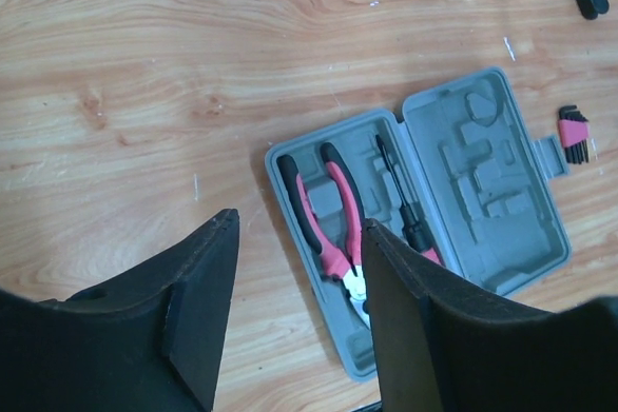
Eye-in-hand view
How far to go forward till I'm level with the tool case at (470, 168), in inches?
6.8 in
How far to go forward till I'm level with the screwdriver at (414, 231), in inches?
4.3 in
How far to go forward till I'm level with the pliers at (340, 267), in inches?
2.8 in
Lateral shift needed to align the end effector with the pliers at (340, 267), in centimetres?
Right by 3.1 cm
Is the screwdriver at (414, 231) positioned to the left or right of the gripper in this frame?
Right
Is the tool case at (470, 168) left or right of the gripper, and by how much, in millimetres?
Right by 158 mm
